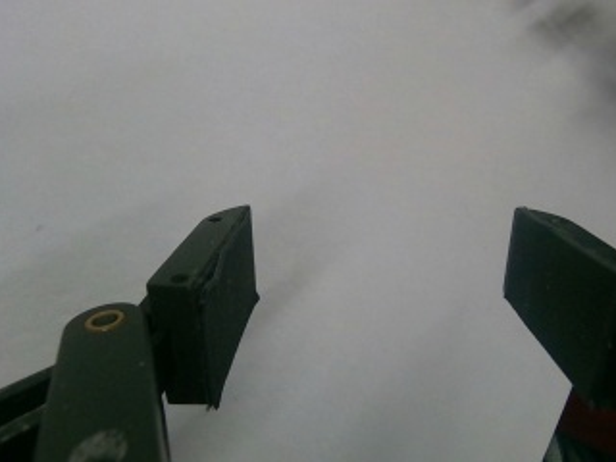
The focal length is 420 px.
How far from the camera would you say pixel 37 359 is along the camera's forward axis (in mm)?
123

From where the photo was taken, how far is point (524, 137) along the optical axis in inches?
9.52

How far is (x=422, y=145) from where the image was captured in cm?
20.9

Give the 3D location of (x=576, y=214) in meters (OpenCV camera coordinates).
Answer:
(0.156, -0.009, 0.230)

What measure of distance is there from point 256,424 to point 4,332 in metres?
0.077

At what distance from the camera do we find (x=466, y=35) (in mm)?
262

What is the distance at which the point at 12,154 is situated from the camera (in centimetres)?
14.3

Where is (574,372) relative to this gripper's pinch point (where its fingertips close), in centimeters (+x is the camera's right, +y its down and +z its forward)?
(3.5, 2.1, -3.4)

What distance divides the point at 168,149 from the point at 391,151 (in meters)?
0.101

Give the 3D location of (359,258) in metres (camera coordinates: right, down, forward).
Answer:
(0.021, 0.011, 0.171)

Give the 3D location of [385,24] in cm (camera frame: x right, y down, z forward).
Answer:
(4.5, -12.0, 23.9)

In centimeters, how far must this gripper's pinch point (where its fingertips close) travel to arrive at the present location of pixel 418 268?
7.3

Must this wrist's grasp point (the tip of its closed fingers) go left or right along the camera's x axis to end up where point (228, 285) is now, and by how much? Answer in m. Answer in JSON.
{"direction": "left", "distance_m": 0.034}

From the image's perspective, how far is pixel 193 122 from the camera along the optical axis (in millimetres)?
171

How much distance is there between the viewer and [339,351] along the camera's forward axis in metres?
0.153

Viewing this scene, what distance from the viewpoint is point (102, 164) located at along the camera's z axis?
0.152 meters

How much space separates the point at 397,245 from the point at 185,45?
0.126 m

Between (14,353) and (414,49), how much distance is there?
23.1cm

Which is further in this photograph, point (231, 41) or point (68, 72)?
point (231, 41)

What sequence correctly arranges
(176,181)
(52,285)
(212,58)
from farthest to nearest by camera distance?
1. (212,58)
2. (176,181)
3. (52,285)

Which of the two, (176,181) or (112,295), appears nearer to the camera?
(112,295)

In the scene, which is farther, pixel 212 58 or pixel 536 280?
pixel 212 58

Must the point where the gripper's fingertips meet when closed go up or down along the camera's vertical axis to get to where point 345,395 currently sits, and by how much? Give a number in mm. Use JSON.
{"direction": "down", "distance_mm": 51}

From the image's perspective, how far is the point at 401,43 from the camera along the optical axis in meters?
0.236

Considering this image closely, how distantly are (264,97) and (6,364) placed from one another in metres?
0.134

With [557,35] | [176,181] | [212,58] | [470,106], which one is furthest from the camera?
[557,35]

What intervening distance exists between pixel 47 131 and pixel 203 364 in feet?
0.393
